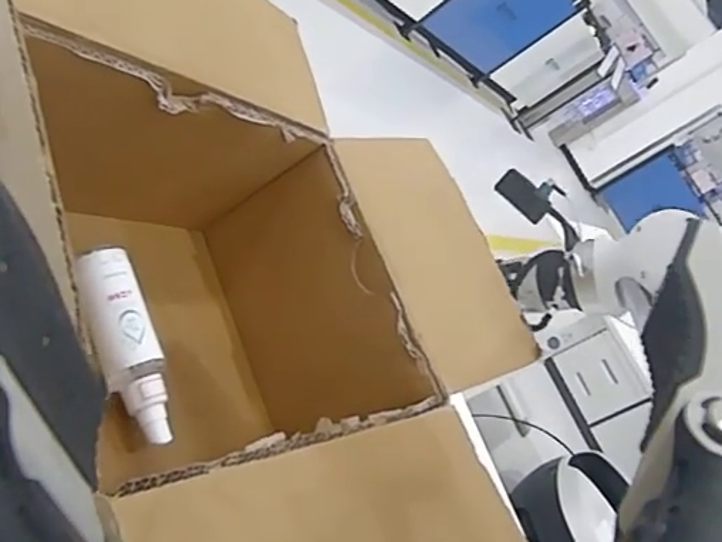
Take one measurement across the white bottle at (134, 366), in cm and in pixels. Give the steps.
Physical span ≈ 13.7 cm
Edges: (94, 250), (161, 444)
Apparent span = sqrt((161 - 94)^2 + (444 - 250)^2) = 205 px
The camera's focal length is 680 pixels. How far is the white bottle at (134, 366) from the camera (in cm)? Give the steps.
Depth = focal length * physical span / apparent span = 680 * 13.7 / 205 = 45.4 cm
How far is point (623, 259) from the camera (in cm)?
61.3
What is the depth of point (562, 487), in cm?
187.0
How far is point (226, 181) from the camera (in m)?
0.56
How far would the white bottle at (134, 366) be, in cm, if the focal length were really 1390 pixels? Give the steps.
Depth = focal length * physical span / apparent span = 1390 * 13.7 / 205 = 92.9 cm
